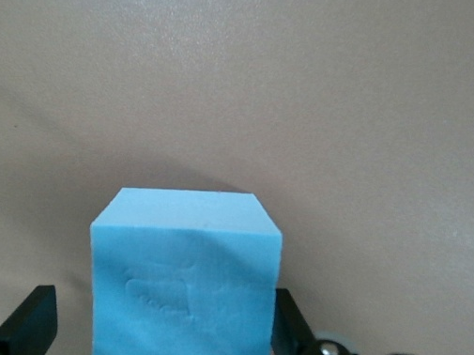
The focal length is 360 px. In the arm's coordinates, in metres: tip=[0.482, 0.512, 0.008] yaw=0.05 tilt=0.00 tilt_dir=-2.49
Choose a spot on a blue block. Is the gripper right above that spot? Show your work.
Blue block: pixel (185, 288)
Spot straight below the gripper: (166, 295)
Error right in the image ≈ 0.009 m
Error up in the image ≈ 0.026 m
Image right, in the arm's axes = (cos(yaw), sin(yaw)) = (cos(0.05), sin(0.05)) = (0.999, 0.050)
Image up, in the arm's axes = (-sin(yaw), cos(yaw)) = (-0.050, 0.999)
Move = error right × image right + error up × image up = 0.009 × (0.999, 0.050) + 0.026 × (-0.050, 0.999) = (0.008, 0.026) m
Goal = tip + move = (0.482, 0.512) + (0.008, 0.026) = (0.490, 0.538) m
Length of the move = √(0.008² + 0.026²) = 0.027 m
Lined up (within 0.02 m)? 0.027 ≥ 0.02, so no
